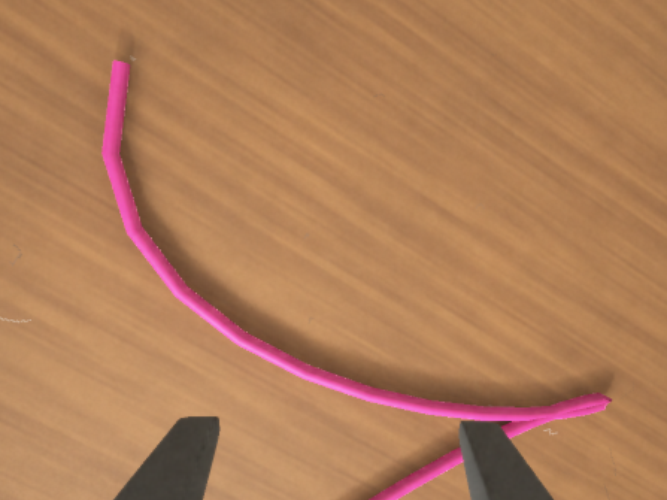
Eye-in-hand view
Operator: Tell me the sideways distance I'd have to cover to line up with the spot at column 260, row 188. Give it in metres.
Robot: left: 0.031 metres
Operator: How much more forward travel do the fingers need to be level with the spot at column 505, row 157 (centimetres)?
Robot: 12.8 centimetres
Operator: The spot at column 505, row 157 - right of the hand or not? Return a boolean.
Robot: true
